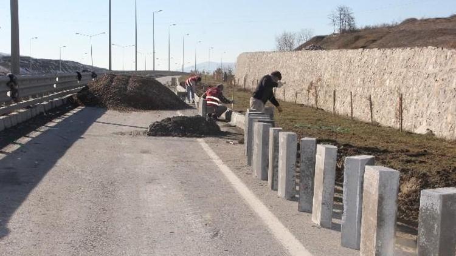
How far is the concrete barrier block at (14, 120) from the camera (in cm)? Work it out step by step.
Edge pixels: (13, 112), (13, 126)
Physical span ≈ 34.2 cm
Span in pixels = 126 − 112 = 14 px
Focal length ≈ 590 px
Distance = focal length × physical span / span in pixels = 590 × 34.2 / 14 = 1441.3 cm
